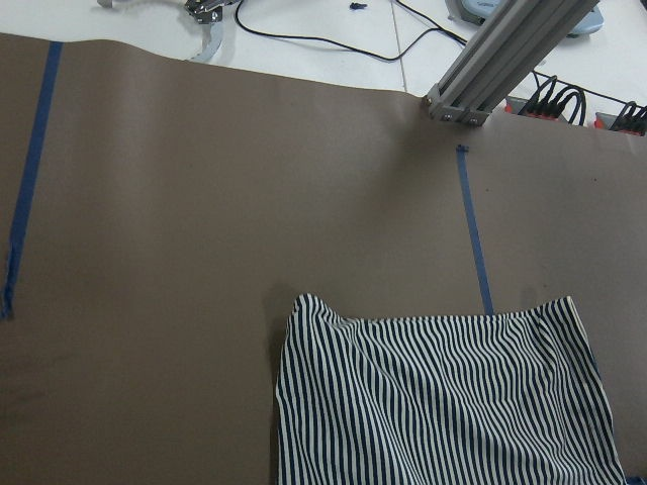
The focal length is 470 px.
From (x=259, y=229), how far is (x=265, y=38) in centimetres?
34.5

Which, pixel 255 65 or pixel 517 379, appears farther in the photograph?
pixel 255 65

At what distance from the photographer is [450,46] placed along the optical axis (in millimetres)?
735

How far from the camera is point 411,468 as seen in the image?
14.26 inches

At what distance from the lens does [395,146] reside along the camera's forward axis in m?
0.48

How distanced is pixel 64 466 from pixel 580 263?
1.642ft

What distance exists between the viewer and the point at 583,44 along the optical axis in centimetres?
84.7

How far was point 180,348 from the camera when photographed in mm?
350

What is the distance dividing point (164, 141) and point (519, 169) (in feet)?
1.23

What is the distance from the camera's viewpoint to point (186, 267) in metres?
0.37

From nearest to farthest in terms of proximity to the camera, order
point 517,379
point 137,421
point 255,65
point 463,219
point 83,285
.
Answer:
point 137,421
point 83,285
point 517,379
point 463,219
point 255,65

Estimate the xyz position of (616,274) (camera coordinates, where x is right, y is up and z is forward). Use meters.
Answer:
(0.319, -0.032, 0.512)

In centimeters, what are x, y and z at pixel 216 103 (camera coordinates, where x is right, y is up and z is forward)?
(-10.0, 13.2, 43.9)

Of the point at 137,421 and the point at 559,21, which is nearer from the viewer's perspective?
the point at 137,421

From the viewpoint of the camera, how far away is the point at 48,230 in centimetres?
35.2

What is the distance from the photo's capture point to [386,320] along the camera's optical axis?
0.41 meters

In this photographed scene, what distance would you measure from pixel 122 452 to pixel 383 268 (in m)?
0.25

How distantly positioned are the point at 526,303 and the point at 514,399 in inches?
3.87

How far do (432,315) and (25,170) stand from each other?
0.36 meters

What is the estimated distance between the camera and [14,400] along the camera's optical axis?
0.31m

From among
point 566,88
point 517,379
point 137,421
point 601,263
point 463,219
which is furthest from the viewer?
point 566,88

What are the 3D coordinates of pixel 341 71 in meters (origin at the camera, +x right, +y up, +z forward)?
(0.024, 0.239, 0.647)

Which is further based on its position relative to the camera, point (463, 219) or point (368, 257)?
point (463, 219)
